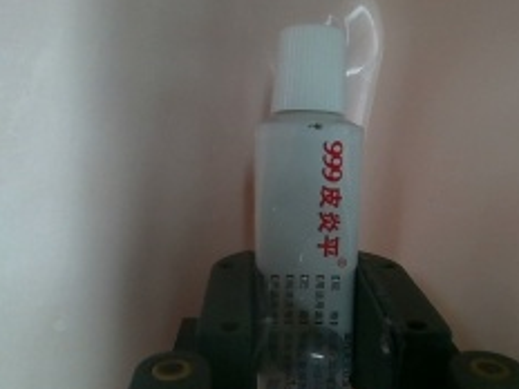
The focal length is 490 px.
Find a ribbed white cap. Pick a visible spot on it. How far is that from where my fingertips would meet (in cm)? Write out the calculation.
Where the fingertips would meet: pixel (298, 294), depth ~ 11.4 cm
Ribbed white cap: pixel (312, 54), depth ~ 9.5 cm
Forward = object depth - fingertip depth = 9.5 - 11.4 = -1.9 cm
Right of the fingertips ~ 0.1 cm
Down from the fingertips ~ -4.8 cm
Straight-line distance = sqrt(forward**2 + right**2 + down**2) = sqrt((-1.9)**2 + 0.1**2 + (-4.8)**2) = 5.2 cm
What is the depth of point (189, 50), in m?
0.12
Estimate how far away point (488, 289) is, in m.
0.17
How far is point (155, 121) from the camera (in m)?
0.12
